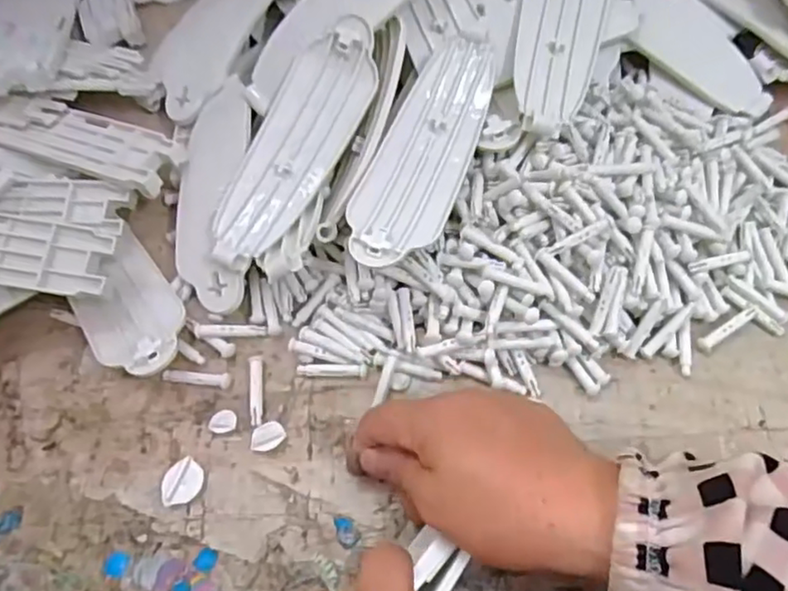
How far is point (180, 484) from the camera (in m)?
0.338
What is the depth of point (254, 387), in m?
0.360
